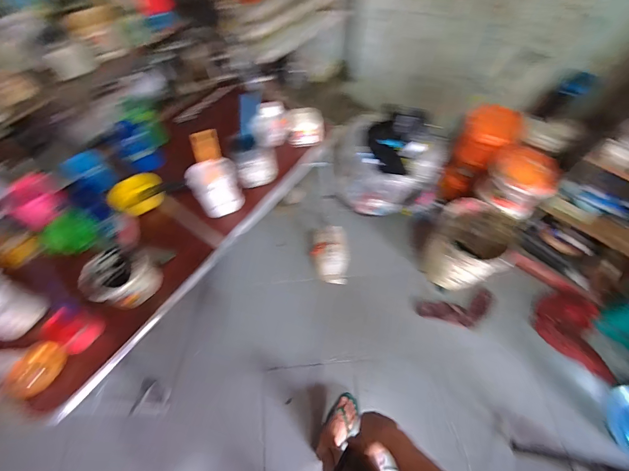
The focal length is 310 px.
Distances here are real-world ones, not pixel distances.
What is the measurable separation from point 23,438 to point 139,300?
955 millimetres

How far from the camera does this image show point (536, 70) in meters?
1.21

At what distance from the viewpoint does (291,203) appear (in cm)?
162.4

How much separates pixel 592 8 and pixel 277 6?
1092mm

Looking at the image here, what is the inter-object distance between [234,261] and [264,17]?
1.08 metres

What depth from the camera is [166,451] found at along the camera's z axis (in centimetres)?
127.1

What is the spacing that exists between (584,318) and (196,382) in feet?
5.89

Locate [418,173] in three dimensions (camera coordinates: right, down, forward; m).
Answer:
(0.499, -0.296, 1.482)

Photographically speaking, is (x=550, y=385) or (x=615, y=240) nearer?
(x=615, y=240)

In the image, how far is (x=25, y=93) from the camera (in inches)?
43.87

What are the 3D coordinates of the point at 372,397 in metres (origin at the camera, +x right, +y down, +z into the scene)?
(0.254, 0.716, 1.363)

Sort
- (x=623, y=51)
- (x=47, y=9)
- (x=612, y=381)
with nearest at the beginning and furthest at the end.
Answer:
(x=623, y=51) < (x=47, y=9) < (x=612, y=381)

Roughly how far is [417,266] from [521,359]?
653 millimetres

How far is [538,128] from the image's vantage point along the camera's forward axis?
126.3 centimetres

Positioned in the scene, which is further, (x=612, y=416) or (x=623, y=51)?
(x=612, y=416)

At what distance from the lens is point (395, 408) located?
1.34 m

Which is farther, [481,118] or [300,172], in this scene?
[481,118]

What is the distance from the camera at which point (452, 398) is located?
1.30 meters

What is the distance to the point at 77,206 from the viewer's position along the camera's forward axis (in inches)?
35.20

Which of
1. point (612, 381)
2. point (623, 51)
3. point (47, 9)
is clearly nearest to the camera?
point (623, 51)

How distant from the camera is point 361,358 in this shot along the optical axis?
1.40 metres

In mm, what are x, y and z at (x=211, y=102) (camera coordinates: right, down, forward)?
(-423, -550, 1275)

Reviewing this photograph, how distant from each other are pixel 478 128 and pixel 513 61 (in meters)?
0.28
